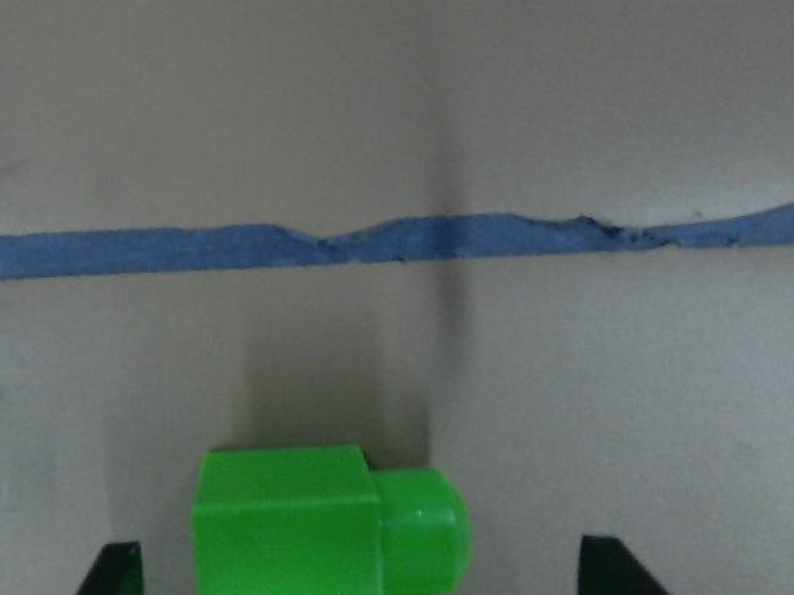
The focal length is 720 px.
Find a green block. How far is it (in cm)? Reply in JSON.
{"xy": [322, 552], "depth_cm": 14.3}
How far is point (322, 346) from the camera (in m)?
0.171
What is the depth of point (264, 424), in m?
0.173
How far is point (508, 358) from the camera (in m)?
0.173
